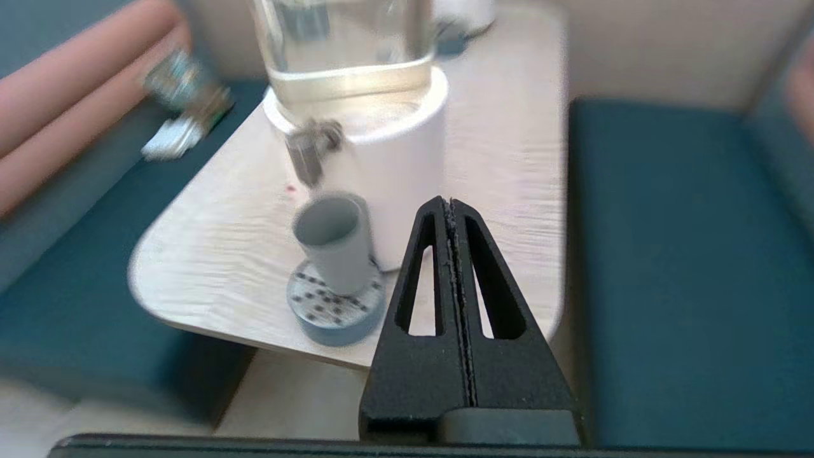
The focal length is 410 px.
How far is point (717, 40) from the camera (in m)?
1.17
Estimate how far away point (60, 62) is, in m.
1.07
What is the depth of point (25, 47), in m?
1.02
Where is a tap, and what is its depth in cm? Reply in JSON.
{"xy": [310, 149], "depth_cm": 38.4}
